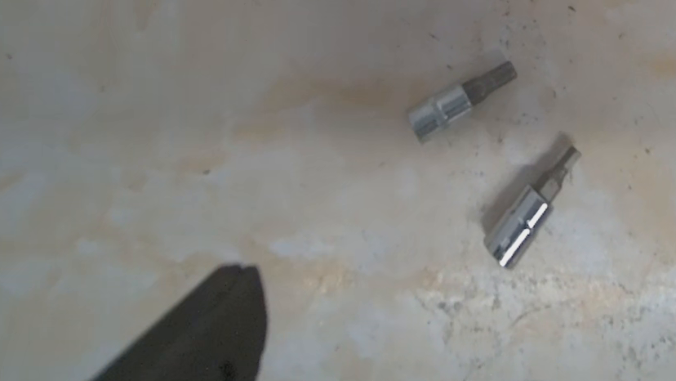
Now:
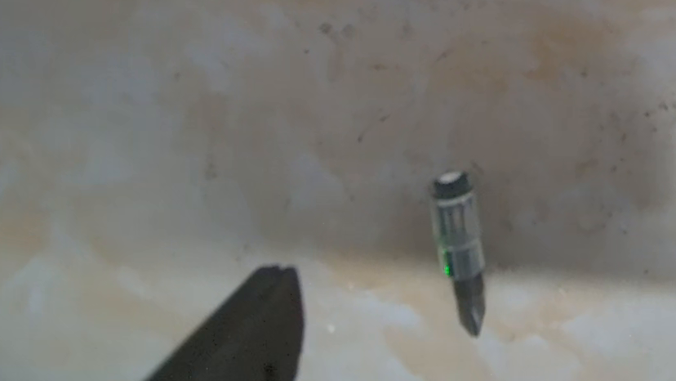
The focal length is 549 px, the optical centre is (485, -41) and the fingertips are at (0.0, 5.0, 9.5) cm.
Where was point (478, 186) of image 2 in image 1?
out of view
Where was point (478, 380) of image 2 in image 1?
out of view
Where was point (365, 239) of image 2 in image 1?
out of view
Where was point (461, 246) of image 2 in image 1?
out of view
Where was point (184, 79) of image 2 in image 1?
[342, 350]
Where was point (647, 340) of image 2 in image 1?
out of view
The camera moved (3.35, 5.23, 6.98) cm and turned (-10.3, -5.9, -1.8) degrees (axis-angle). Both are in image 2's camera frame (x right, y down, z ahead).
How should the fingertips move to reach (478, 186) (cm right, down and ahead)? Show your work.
Match in image 1: out of view, so can't triangulate
Depth ≈ 11.1 cm
Right of the camera ≈ -0.1 cm
Down from the camera ≈ 4.3 cm
Offset = (right, down, depth) - fingertips = (-0.1, 4.3, 11.1) - (0.0, 5.0, 9.5) = (-0.1, -0.7, 1.6) cm
If I closed now, would that point be between the fingertips? no
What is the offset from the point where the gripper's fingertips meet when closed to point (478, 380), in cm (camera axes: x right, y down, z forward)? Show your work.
Match in image 1: out of view, so can't triangulate
Depth ≈ 11.8 cm
Right of the camera ≈ -0.2 cm
Down from the camera ≈ 8.5 cm
Offset = (right, down, depth) - fingertips = (-0.2, 8.5, 11.8) - (0.0, 5.0, 9.5) = (-0.2, 3.5, 2.3) cm
If I closed now, would that point be between the fingertips? no
